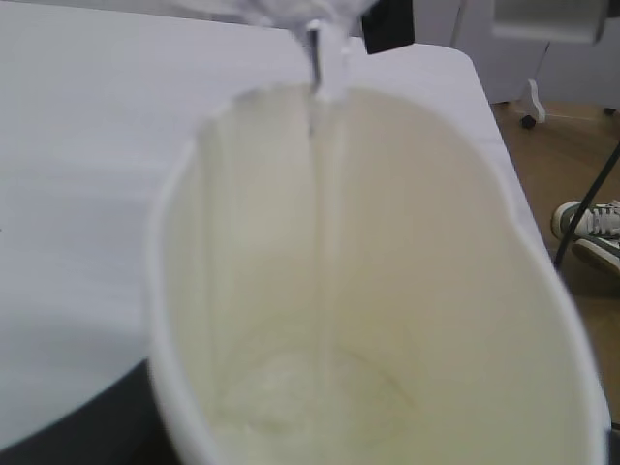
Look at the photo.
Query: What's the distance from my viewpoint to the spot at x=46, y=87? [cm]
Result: 36 centimetres
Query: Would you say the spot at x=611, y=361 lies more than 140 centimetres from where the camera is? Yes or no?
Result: no
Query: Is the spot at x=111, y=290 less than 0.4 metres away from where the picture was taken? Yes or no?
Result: yes
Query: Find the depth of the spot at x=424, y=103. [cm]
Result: 34 centimetres
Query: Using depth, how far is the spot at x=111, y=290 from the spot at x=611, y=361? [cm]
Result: 108 centimetres
